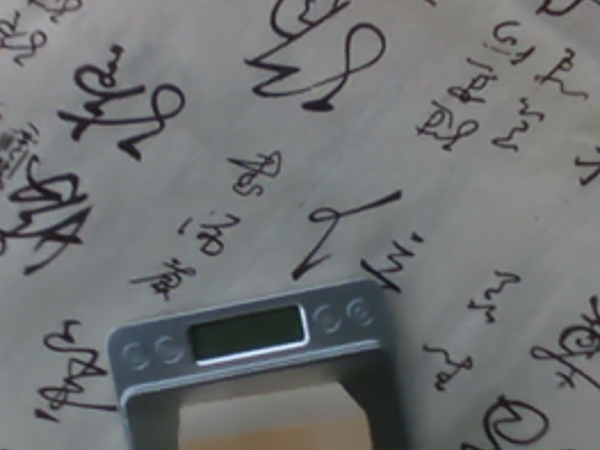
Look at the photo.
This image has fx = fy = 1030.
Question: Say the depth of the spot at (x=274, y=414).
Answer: About 0.371 meters.

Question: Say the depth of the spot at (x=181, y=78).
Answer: About 0.378 meters.

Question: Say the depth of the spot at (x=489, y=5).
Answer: About 0.358 meters.

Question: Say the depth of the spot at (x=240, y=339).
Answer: About 0.371 meters.

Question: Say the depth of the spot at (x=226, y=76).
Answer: About 0.380 meters.

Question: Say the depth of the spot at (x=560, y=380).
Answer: About 0.393 meters.

